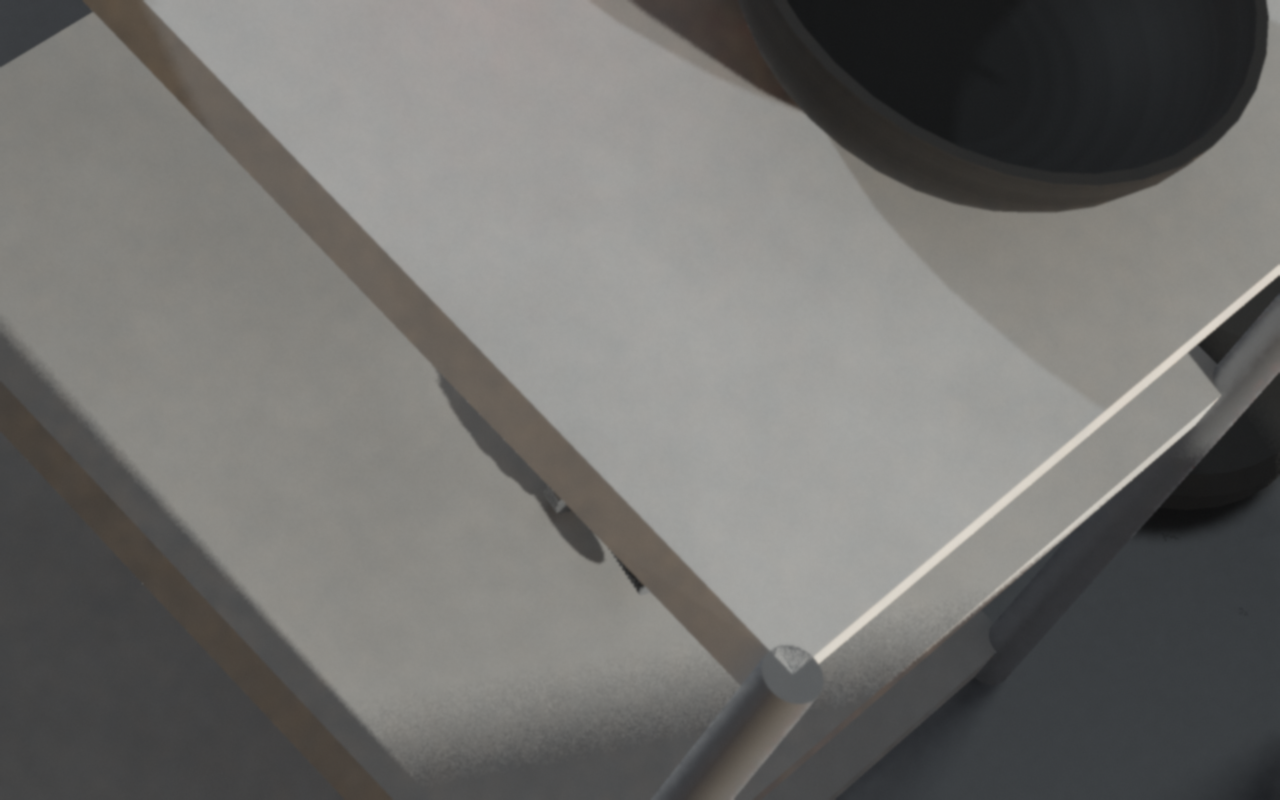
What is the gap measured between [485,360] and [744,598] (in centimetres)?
7.3

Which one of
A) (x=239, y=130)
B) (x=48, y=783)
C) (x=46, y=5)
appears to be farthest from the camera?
(x=46, y=5)

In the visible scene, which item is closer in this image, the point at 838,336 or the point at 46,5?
the point at 838,336

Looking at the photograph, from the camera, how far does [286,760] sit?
1.188 metres

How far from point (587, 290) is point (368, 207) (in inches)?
1.96

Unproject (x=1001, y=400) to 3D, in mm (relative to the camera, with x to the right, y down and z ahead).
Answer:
(79, 0, 957)

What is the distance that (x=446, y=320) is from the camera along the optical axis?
916 millimetres

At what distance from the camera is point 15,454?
1.208m

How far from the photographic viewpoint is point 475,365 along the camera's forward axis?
0.917 meters

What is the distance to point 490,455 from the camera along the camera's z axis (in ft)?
3.552

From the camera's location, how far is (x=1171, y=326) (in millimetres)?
986

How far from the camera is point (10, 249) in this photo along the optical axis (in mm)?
1064

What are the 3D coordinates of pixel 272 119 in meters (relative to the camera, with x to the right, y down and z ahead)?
(-0.077, -0.059, 0.926)

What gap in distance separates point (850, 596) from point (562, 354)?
0.079m

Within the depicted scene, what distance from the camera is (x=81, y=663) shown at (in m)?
1.181

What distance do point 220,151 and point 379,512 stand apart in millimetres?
107

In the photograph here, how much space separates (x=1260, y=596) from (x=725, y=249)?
0.454m

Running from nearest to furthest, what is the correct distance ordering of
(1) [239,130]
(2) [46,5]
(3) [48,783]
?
(1) [239,130] → (3) [48,783] → (2) [46,5]

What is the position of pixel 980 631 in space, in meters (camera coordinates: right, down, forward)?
(0.100, 0.068, 1.295)

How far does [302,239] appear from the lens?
1.097m

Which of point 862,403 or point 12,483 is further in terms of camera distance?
point 12,483

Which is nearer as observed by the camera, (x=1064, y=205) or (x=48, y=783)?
(x=1064, y=205)

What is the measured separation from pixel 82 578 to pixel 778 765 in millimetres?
230
